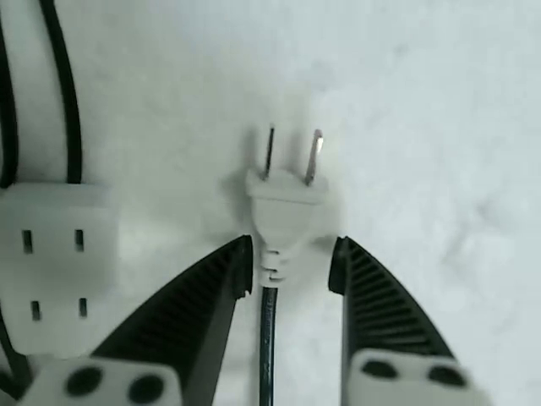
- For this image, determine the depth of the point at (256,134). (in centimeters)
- 11.7 cm
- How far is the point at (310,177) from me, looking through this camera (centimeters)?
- 11.8 cm
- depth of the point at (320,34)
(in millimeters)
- 107 mm
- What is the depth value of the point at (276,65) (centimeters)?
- 10.9 cm
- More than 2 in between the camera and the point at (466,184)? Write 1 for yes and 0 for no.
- 1
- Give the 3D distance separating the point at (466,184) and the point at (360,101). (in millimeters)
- 44 mm
